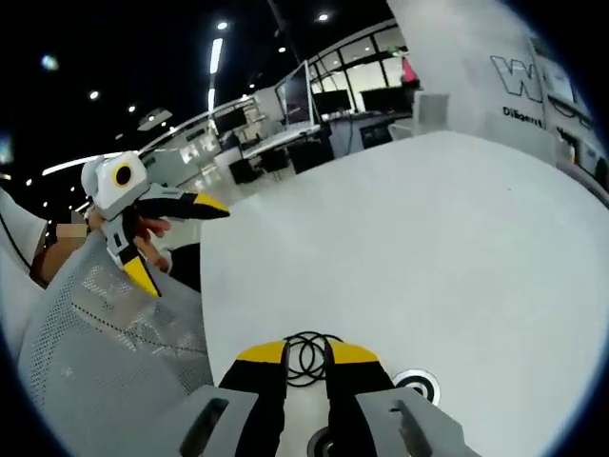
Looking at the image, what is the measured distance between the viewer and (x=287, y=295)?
22.2cm

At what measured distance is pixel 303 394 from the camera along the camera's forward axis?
129 millimetres

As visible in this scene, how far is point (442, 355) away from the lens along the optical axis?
0.389ft

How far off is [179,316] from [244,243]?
171 mm

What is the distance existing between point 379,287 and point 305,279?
0.086m

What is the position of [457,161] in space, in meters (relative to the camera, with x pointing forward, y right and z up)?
(0.408, 0.415, 0.225)

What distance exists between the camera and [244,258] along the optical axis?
0.303 meters

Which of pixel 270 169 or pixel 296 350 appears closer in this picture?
pixel 296 350

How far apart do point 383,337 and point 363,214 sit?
20.5cm

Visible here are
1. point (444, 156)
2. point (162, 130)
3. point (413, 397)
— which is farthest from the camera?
point (162, 130)

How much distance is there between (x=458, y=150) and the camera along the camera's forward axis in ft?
1.562

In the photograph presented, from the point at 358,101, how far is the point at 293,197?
3.897m

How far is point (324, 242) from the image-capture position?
283 millimetres

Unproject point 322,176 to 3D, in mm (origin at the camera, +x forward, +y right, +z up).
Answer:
(508, 39, 173)

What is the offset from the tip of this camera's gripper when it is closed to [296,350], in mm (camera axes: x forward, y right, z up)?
(40, -14, -37)

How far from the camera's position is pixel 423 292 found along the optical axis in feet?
0.568

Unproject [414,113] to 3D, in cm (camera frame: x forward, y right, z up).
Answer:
(114.3, 82.0, 98.5)

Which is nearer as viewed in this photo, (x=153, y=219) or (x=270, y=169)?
(x=153, y=219)

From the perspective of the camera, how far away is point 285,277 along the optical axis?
246 millimetres

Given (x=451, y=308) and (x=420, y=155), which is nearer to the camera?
(x=451, y=308)

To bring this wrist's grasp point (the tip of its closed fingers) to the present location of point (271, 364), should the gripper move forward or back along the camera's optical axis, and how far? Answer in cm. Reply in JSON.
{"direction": "back", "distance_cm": 4.8}

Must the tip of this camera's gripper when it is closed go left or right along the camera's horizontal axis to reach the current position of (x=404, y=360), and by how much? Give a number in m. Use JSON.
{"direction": "right", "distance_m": 0.075}

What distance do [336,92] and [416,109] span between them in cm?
149.9

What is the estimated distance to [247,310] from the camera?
0.218 metres

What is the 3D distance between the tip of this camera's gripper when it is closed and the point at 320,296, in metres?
0.085

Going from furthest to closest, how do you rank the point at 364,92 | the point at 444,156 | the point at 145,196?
the point at 364,92 → the point at 444,156 → the point at 145,196

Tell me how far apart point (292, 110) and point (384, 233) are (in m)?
0.696
